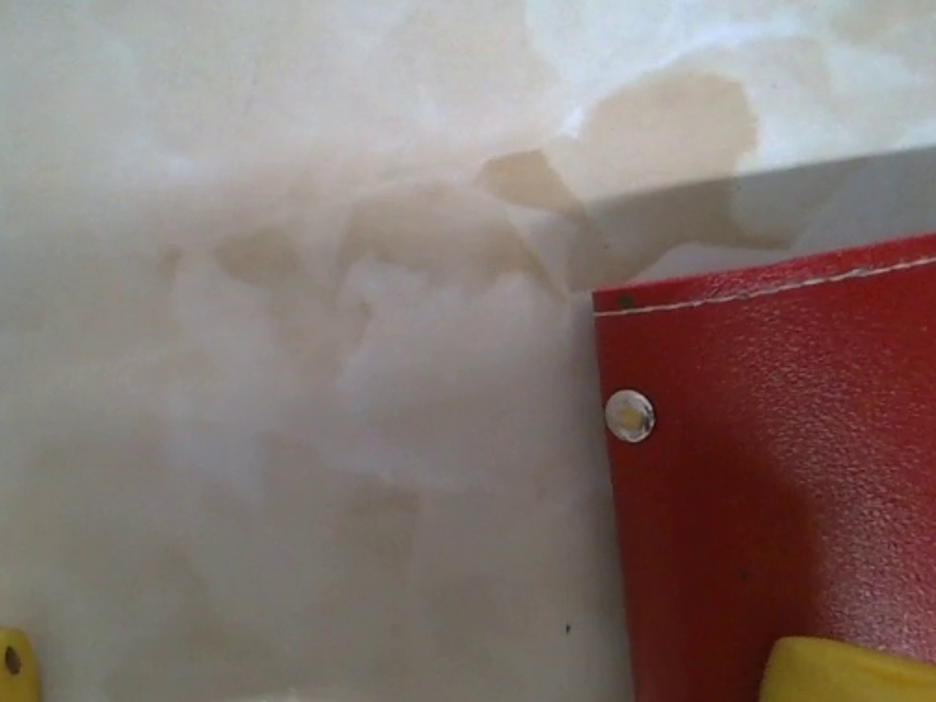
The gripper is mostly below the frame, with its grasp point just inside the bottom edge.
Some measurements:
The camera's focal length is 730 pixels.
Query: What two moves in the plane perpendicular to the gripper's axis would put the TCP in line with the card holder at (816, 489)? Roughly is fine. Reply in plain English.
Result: Move 51mm to the right and 23mm up.
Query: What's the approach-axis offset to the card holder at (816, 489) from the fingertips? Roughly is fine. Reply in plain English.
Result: 7mm in the pointing direction.
